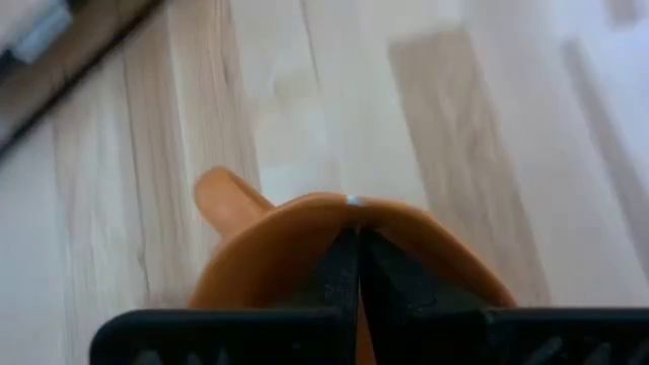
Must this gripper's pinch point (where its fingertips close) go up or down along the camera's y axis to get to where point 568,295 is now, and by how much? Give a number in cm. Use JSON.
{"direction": "down", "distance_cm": 3.3}

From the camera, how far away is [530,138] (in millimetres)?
170

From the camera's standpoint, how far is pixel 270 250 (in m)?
0.117

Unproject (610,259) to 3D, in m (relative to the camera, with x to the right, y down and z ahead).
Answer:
(0.136, 0.035, 0.156)

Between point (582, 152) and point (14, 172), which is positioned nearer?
point (582, 152)

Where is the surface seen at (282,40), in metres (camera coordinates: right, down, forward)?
(-0.027, -0.087, 0.194)

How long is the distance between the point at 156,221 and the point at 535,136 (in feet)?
0.695

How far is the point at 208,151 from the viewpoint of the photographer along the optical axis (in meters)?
0.190

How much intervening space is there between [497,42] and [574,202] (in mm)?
94

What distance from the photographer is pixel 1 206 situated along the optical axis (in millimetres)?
200

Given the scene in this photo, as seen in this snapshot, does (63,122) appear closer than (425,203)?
No

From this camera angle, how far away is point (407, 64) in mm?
183

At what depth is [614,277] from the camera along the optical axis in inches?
6.08

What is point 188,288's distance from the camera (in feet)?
0.582

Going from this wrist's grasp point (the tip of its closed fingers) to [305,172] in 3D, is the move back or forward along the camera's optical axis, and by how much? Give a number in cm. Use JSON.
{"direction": "forward", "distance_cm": 7.1}

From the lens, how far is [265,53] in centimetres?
19.5

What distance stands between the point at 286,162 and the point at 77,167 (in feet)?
0.430

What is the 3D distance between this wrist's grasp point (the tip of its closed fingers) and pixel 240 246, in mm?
42

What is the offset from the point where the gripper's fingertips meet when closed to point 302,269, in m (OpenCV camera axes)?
(-0.019, 0.011, 0.009)

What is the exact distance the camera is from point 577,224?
160mm

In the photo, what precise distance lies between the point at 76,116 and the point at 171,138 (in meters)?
0.067

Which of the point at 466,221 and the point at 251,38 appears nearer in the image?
the point at 466,221

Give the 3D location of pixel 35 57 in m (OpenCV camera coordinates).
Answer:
(-0.158, -0.070, 0.177)

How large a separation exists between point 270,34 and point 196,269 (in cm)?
14.2

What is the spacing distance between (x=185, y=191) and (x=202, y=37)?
3.79 inches
